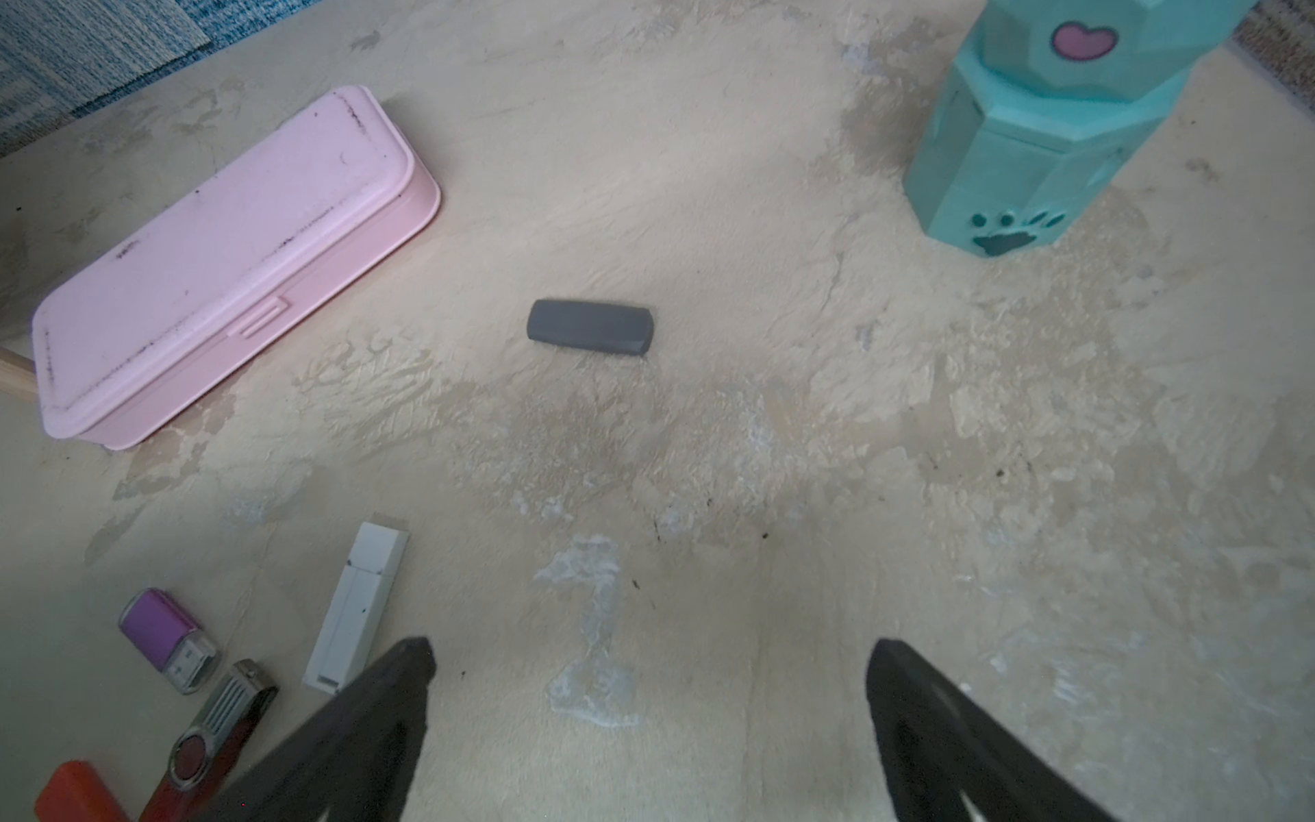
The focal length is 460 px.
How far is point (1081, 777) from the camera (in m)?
0.13
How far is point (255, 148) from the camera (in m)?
0.24
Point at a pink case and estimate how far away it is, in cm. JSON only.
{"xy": [308, 209], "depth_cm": 21.9}
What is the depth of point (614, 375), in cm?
19.5
